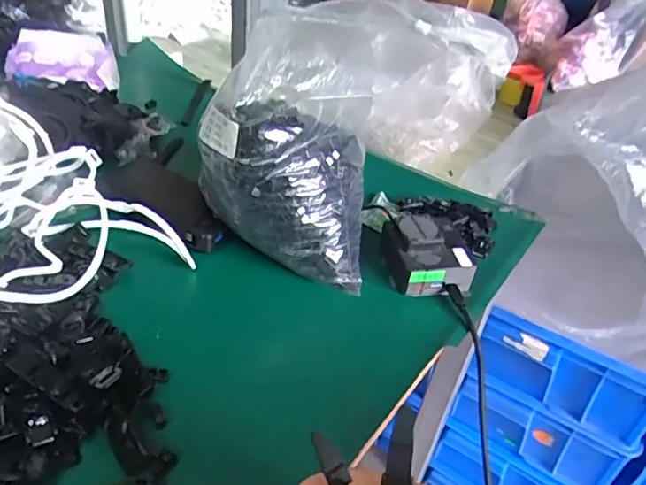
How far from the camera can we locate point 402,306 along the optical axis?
1.639 feet

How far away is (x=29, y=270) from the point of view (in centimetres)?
46.0

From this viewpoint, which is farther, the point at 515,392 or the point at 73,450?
the point at 515,392

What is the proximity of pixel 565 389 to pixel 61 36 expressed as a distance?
89.9cm

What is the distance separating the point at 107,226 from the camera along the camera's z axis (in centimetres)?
50.9

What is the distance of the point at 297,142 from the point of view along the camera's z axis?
1.496 feet

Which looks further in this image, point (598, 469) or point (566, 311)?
point (566, 311)

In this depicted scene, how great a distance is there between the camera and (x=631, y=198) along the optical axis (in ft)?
1.862

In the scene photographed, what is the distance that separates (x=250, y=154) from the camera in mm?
431

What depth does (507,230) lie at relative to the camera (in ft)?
1.963

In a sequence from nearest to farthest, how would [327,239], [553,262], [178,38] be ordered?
[327,239] < [553,262] < [178,38]

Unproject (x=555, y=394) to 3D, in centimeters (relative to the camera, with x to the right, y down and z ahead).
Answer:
(34.5, 22.6, 79.4)

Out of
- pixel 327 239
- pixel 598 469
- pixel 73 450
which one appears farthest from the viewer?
pixel 598 469

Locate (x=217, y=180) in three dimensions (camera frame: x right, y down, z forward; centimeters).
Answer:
(-9.3, -5.5, 46.8)

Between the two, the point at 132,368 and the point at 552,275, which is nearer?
the point at 132,368

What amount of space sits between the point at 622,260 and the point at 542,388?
0.313 meters

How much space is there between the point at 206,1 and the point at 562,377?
1347 mm

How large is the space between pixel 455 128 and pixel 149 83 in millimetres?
553

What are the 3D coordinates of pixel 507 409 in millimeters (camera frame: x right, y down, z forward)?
(292, 264, 847)

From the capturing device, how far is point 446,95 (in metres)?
0.977

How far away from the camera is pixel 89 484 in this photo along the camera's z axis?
337 mm

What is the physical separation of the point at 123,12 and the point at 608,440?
103.2 cm

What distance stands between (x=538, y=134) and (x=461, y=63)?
1.405ft
